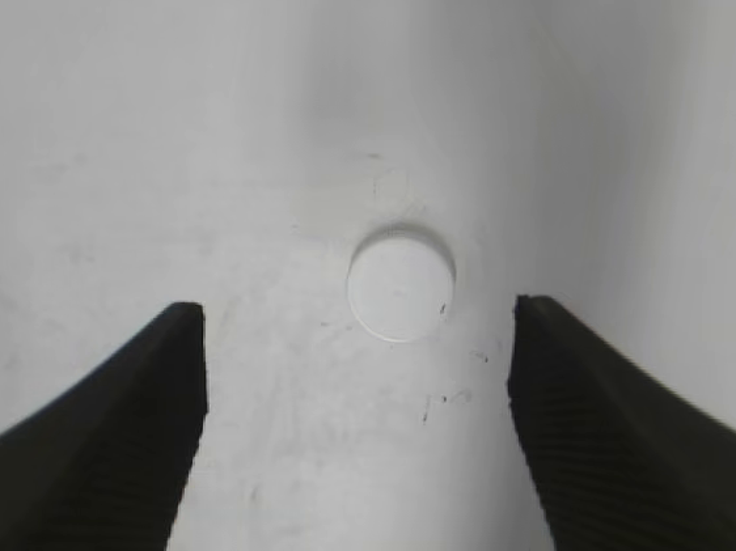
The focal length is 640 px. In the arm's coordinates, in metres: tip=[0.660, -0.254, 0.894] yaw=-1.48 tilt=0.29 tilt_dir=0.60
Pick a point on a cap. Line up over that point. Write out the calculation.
Cap: pixel (401, 285)
Where the gripper would land: (396, 237)
Offset right in the image: about 0.001 m
Offset up in the image: about -0.017 m
Image right, in the arm's axes = (cos(yaw), sin(yaw)) = (cos(-1.48), sin(-1.48)) = (0.091, -0.996)
Image up, in the arm's axes = (-sin(yaw), cos(yaw)) = (0.996, 0.091)
Move = offset right * image right + offset up * image up = 0.001 * (0.091, -0.996) + (-0.017) * (0.996, 0.091) = (-0.017, -0.003) m
New position = tip + move = (0.660, -0.254) + (-0.017, -0.003) = (0.643, -0.257) m
Distance to move = sqrt((-0.017)^2 + (-0.003)^2) = 0.017 m
Already lined up (within 0.02 m)? 0.017 < 0.02, so yes
